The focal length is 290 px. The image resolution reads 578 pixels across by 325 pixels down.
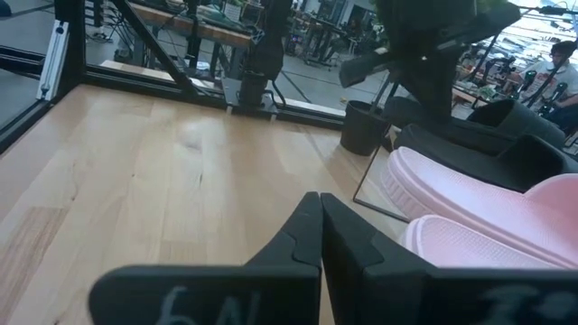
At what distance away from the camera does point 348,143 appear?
68.1cm

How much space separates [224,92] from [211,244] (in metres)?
0.473

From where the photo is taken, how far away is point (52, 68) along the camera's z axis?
498 mm

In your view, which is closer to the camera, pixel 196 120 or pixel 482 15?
pixel 482 15

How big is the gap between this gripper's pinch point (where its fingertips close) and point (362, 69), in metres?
0.242

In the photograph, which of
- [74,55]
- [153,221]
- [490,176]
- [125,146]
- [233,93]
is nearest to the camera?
[490,176]

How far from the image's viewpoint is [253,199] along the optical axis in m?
0.420

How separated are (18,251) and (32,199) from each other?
7.3 cm

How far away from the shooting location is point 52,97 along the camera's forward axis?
1.600 feet

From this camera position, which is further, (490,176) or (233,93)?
(233,93)

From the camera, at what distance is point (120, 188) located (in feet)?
1.181

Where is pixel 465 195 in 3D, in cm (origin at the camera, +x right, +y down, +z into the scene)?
(12.4, 2.4, 20.3)

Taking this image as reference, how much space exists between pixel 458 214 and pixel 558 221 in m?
0.106

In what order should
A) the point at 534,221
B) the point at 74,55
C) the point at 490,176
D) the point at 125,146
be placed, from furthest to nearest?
the point at 74,55
the point at 125,146
the point at 490,176
the point at 534,221

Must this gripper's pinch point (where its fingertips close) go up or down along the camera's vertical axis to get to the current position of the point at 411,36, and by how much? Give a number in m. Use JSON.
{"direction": "up", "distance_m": 0.149}

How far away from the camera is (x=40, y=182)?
0.331 meters

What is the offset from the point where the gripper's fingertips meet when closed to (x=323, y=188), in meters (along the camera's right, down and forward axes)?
(0.051, 0.028, 0.401)

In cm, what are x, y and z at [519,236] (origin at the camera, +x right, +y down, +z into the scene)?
(14.0, 4.5, 17.4)

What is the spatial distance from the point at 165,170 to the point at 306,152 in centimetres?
29.0

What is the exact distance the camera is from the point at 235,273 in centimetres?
3.4

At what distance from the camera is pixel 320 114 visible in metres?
0.798

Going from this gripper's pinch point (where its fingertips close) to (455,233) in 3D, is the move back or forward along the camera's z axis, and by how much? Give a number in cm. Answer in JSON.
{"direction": "forward", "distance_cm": 4.9}

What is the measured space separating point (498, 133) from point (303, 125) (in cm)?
46.3

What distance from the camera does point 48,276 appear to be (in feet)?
0.808

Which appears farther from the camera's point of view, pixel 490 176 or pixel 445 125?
pixel 445 125

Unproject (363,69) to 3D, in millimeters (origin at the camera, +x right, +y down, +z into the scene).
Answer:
(80, -97, 310)

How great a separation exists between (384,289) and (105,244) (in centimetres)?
31.7
